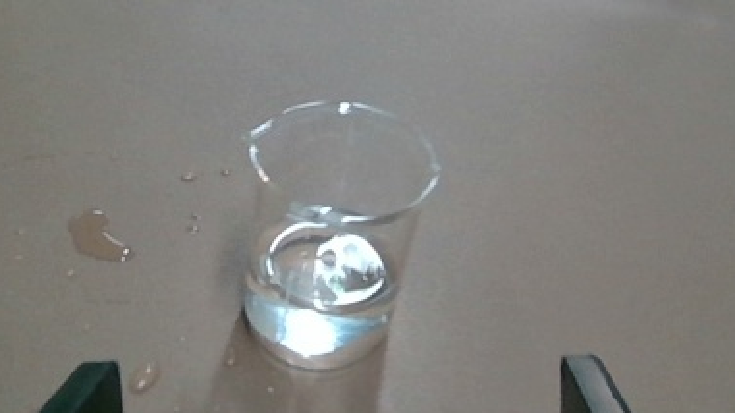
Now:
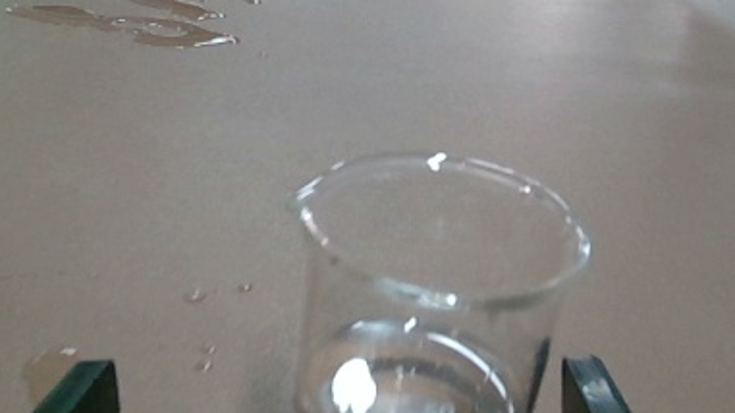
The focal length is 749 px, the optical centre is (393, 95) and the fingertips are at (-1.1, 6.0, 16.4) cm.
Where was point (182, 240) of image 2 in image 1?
[180, 131]
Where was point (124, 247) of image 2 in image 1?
[136, 136]
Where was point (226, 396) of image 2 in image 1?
[207, 250]
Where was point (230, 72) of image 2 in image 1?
out of view
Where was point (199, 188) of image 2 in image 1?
[196, 86]
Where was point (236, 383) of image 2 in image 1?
[215, 241]
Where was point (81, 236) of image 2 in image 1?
[103, 124]
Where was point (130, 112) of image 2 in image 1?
[141, 12]
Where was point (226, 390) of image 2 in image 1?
[208, 246]
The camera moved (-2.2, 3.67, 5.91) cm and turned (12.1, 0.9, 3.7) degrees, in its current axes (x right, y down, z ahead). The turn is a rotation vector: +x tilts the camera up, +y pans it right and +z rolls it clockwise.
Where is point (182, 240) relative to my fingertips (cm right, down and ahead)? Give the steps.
In image 1: (180, 131)
Lens distortion: small
Corrected for the turn = (180, 131) rotated by (-12.1, -0.9, -3.7) degrees = (168, 309)
Shift in y = 309 - 240 = 69 px
Pixels from centre = 309 - 95 = 214 px
Depth = (focal length * move down - pixels from centre * move ahead) / shift = (749 * 3.67 - 214 * 5.91) / 69 = (2748.83 - 1264.74) / 69 = 1484.09 / 69 = 21.5 cm
Right of the camera = (x - centre x) * depth / focal length = (182 - 393) * 21.5 / 749 = -6.1 cm
Down from the camera = (y - centre y) * depth / focal length = (240 - 95) * 21.5 / 749 = 4.2 cm
From the fingertips = (right, down, depth) - fingertips = (-6.1, 4.2, 21.5) - (-1.1, 6.0, 16.4) = (-5.0, -1.8, 5.1) cm
Between the fingers? no
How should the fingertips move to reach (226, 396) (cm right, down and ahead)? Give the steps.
In image 1: (207, 250)
Lens distortion: small
Corrected for the turn = (207, 250) rotated by (-12.1, -0.9, -3.7) degrees = (197, 440)
Shift in y = 440 - 396 = 44 px
Pixels from centre = 440 - 95 = 345 px
Depth = (focal length * move down - pixels from centre * move ahead) / shift = (749 * 3.67 - 345 * 5.91) / 44 = (2748.83 - 2038.95) / 44 = 709.88 / 44 = 16.1 cm
Right of the camera = (x - centre x) * depth / focal length = (226 - 393) * 16.1 / 749 = -3.6 cm
Down from the camera = (y - centre y) * depth / focal length = (396 - 95) * 16.1 / 749 = 6.5 cm
From the fingertips = (right, down, depth) - fingertips = (-3.6, 6.5, 16.1) - (-1.1, 6.0, 16.4) = (-2.5, 0.5, -0.3) cm
Between the fingers? maybe
